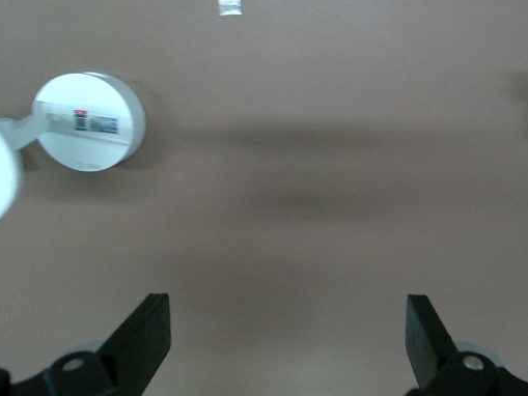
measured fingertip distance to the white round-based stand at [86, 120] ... 16.5 inches
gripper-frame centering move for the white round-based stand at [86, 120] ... 10.3 inches left; 2.8 inches up
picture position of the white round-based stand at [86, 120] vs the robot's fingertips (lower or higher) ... higher
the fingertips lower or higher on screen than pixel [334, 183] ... lower
